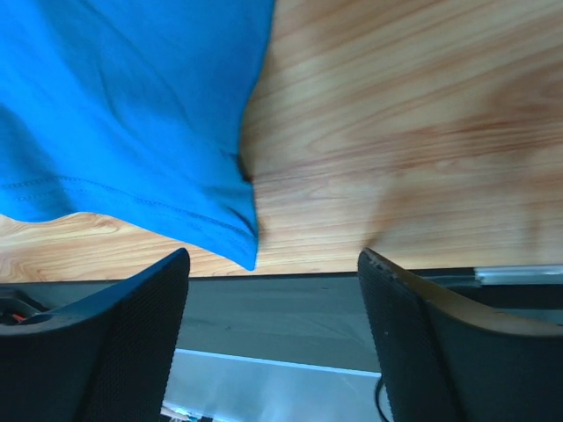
Prompt: Are the gripper and the blue cloth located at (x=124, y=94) aligned to within 3.7 centimeters?
Response: No.

Prompt: What distance along the pointing axis separates the jaws from the blue cloth? Measure in centimetres.
Response: 2.3

